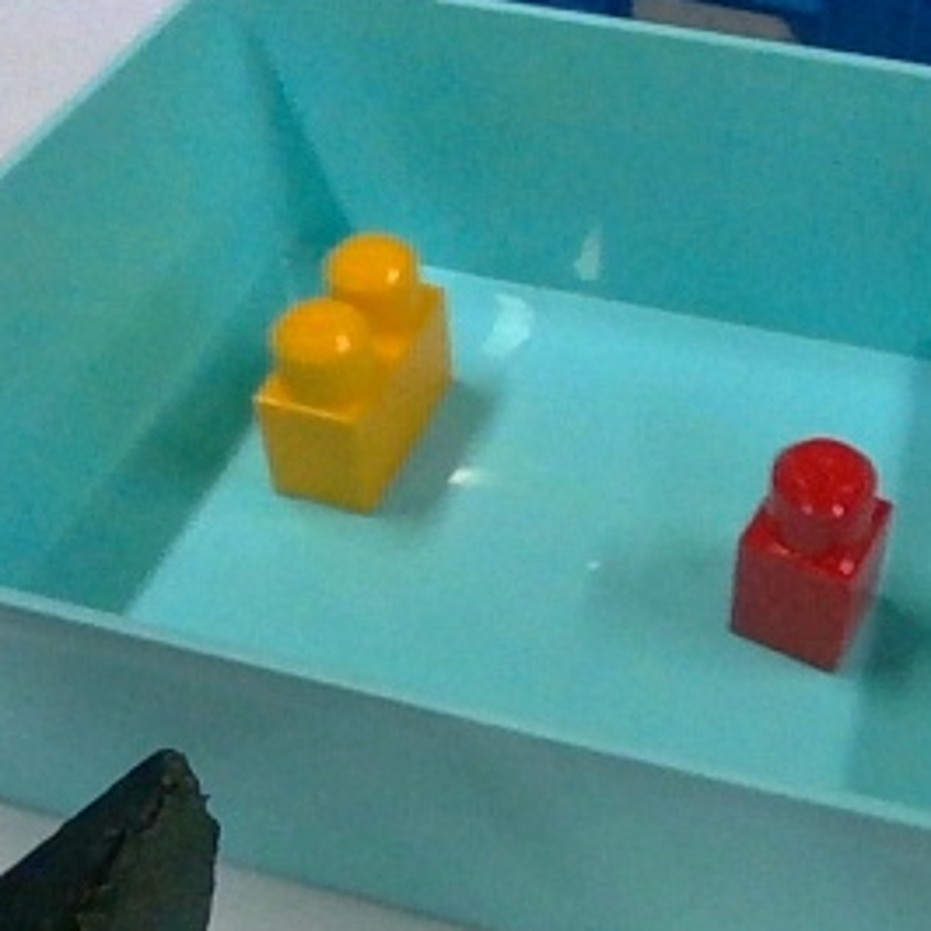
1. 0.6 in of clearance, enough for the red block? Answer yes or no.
No
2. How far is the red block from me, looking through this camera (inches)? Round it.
13
